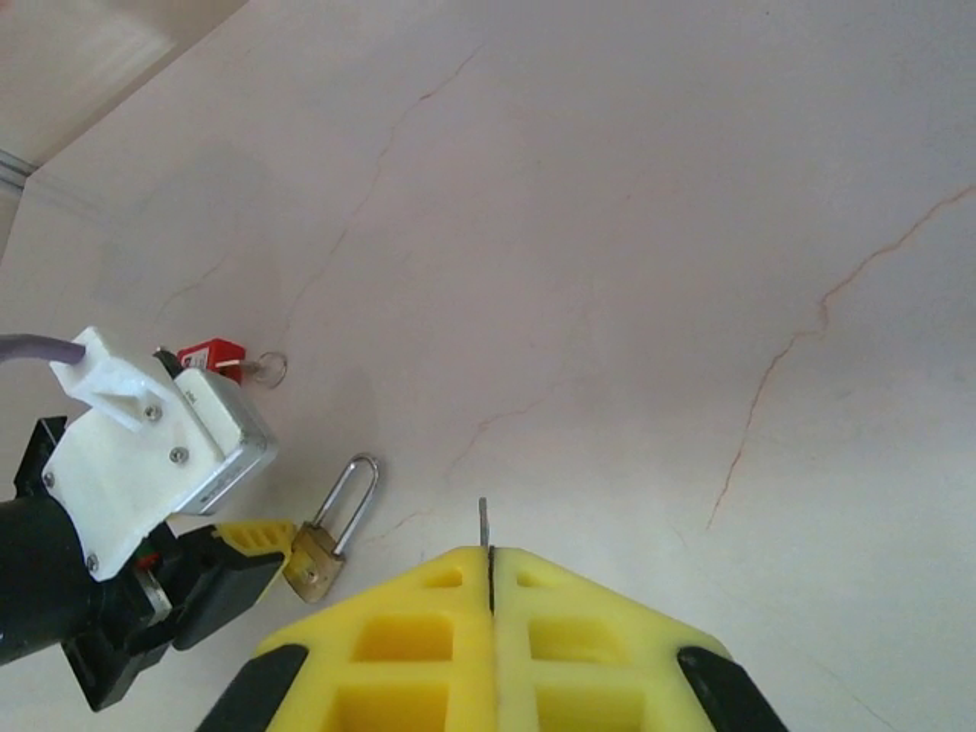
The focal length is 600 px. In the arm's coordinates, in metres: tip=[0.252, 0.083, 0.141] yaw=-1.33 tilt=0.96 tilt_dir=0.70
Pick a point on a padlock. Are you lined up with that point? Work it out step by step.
Padlock: pixel (324, 554)
Going straight down, the gripper lands at: (704, 586)
Offset right in the image ≈ -0.173 m
Offset up in the image ≈ 0.014 m
Image right, in the arm's axes = (cos(yaw), sin(yaw)) = (cos(-1.33), sin(-1.33)) = (0.238, -0.971)
Image up, in the arm's axes = (-sin(yaw), cos(yaw)) = (0.971, 0.238)
Move = offset right × image right + offset up × image up = -0.173 × (0.238, -0.971) + 0.014 × (0.971, 0.238) = (-0.028, 0.171) m
Target = tip + move = (0.252, 0.083) + (-0.028, 0.171) = (0.224, 0.254) m
Distance to move = √((-0.028)² + 0.171²) = 0.173 m
Lined up (within 0.02 m)? 0.173 ≥ 0.02, so no
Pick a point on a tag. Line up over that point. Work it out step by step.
Tag: pixel (206, 356)
Going straight down, the gripper lands at: (704, 586)
Offset right in the image ≈ -0.276 m
Offset up in the image ≈ 0.131 m
Image right, in the arm's axes = (cos(yaw), sin(yaw)) = (cos(-1.33), sin(-1.33)) = (0.238, -0.971)
Image up, in the arm's axes = (-sin(yaw), cos(yaw)) = (0.971, 0.238)
Move = offset right × image right + offset up × image up = -0.276 × (0.238, -0.971) + 0.131 × (0.971, 0.238) = (0.062, 0.299) m
Target = tip + move = (0.252, 0.083) + (0.062, 0.299) = (0.314, 0.382) m
Distance to move = √(0.062² + 0.299²) = 0.305 m
Lined up before the move (within 0.02 m)? 0.305 ≥ 0.02, so no
